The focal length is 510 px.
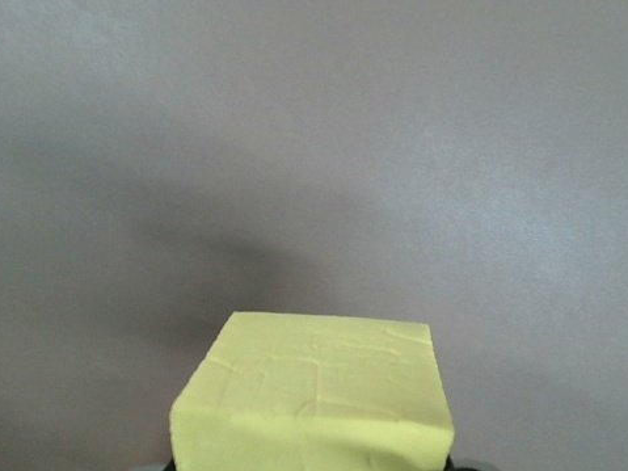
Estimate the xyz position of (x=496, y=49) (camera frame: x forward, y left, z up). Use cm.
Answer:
(28.1, -10.3, 10.6)

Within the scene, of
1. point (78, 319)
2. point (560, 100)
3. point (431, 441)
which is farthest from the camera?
point (78, 319)

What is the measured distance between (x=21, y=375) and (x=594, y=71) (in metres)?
0.388

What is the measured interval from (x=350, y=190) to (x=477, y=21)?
0.391 feet

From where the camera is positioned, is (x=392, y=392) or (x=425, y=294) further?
(x=425, y=294)

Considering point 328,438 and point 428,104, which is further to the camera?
point 428,104

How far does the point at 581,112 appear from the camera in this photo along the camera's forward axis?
0.280 m

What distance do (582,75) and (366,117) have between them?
4.94 inches

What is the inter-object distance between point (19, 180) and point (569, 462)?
0.376 m

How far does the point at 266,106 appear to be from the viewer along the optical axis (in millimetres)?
296

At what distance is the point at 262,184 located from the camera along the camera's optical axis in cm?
30.1

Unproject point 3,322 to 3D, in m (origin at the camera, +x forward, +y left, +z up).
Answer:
(0.322, 0.190, -0.053)

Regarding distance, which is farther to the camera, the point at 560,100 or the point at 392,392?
the point at 560,100

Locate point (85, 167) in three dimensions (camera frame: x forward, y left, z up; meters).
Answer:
(0.310, 0.134, 0.040)

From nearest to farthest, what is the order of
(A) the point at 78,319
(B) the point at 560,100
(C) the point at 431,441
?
1. (C) the point at 431,441
2. (B) the point at 560,100
3. (A) the point at 78,319

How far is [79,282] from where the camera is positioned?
0.316 metres

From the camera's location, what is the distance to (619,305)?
28.8cm

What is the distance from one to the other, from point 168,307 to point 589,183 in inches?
10.24

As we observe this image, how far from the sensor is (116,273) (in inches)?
12.35

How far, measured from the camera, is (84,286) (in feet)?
1.037

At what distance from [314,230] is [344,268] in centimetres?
2.9

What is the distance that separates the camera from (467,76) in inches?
11.19

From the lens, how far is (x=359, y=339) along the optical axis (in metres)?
0.144
